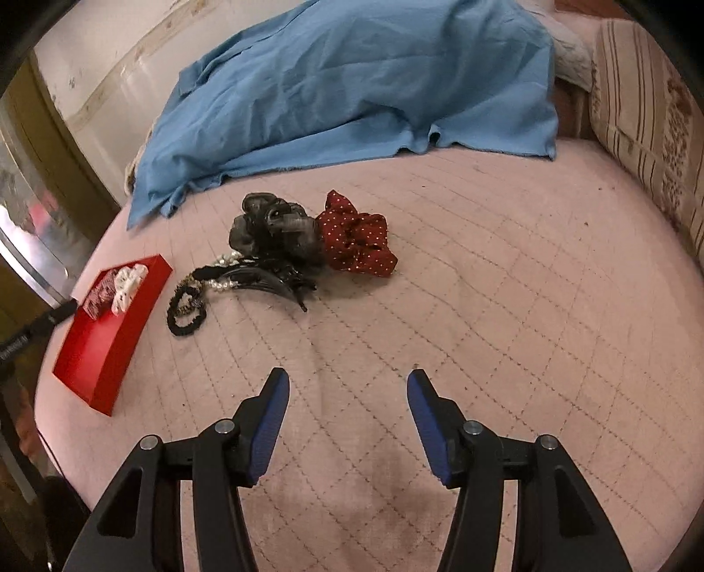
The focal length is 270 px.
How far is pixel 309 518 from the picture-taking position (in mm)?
138

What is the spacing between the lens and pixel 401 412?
17.2 cm

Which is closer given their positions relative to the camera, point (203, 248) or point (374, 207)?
point (374, 207)

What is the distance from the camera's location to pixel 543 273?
19.9cm

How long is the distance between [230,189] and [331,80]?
27.7 cm

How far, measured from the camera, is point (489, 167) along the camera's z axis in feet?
1.004

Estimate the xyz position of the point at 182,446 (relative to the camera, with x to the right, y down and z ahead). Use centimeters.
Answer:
(-5.3, 4.6, 6.7)

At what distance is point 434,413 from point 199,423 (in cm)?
20.8

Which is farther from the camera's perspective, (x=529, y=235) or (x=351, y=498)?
(x=529, y=235)

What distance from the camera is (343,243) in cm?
21.3

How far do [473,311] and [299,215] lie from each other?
0.164 metres

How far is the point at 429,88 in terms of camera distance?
1.061ft

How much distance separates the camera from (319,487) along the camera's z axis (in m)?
0.151

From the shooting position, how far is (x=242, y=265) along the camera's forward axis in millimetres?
251

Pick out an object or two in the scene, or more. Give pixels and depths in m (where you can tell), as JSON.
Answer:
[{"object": "blue cloth", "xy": [352, 84], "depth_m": 0.334}, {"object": "red dotted scrunchie", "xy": [357, 247], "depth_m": 0.222}, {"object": "wall", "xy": [101, 66]}, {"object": "striped pillow", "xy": [651, 123]}, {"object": "cabinet", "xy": [27, 211]}, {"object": "black hair tie", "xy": [187, 310]}]

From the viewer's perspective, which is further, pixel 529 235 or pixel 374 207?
pixel 374 207

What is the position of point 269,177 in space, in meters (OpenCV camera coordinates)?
(-0.140, -0.227, 0.433)

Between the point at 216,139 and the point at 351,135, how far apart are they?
273 mm
